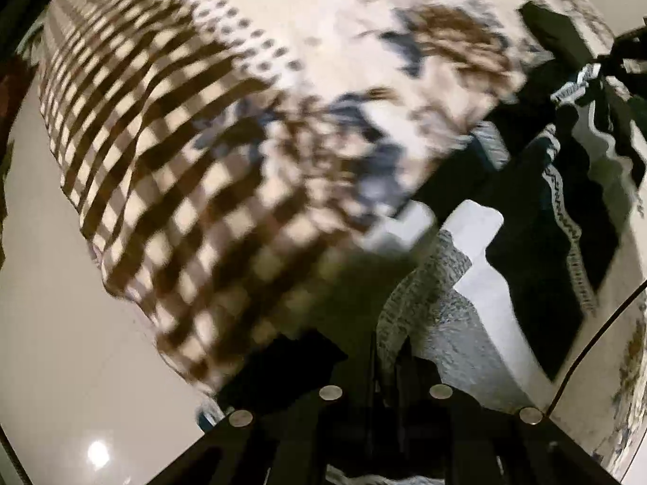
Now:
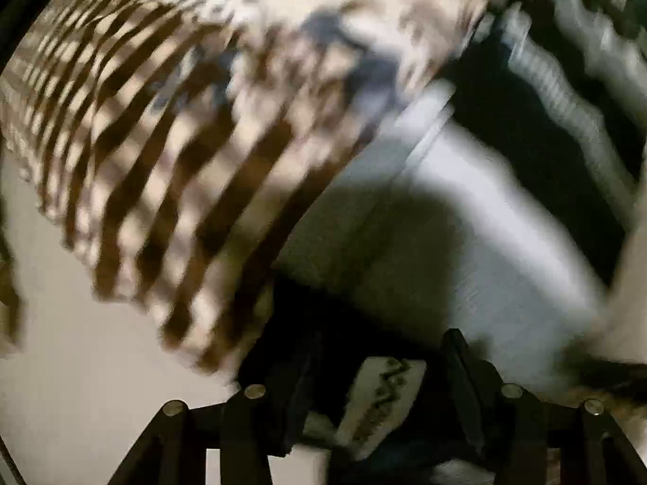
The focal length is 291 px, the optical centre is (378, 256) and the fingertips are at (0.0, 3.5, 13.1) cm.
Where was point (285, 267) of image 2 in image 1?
[283, 309]
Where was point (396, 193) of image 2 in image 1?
[384, 271]
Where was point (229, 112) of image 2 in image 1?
[259, 168]
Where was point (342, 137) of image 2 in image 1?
[347, 212]
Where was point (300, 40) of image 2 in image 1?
[327, 116]
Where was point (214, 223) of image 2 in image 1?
[230, 261]
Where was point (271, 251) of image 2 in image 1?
[275, 294]
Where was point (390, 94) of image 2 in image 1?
[390, 183]
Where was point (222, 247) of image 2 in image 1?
[233, 282]
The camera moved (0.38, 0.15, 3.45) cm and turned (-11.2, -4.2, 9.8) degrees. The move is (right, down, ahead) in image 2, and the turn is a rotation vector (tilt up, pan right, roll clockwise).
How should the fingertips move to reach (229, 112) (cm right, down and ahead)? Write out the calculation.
Match in image 1: (259, 168)
Lens distortion: too large to triangulate
Depth ~ 11.9 cm
Right of the camera ~ -7.5 cm
Down from the camera ~ -7.2 cm
Offset = (right, down, depth) - fingertips = (-7.5, -7.2, 11.9) - (0.0, 3.5, 13.1) = (-7.5, -10.7, -1.2) cm
Between the fingers? no
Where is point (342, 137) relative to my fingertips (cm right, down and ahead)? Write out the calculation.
Match in image 1: (347, 212)
Lens distortion: too large to triangulate
Depth ~ 13.8 cm
Right of the camera ~ -1.8 cm
Down from the camera ~ -6.0 cm
Offset = (right, down, depth) - fingertips = (-1.8, -6.0, 13.8) - (0.0, 3.5, 13.1) = (-1.8, -9.5, 0.7) cm
Between the fingers? no
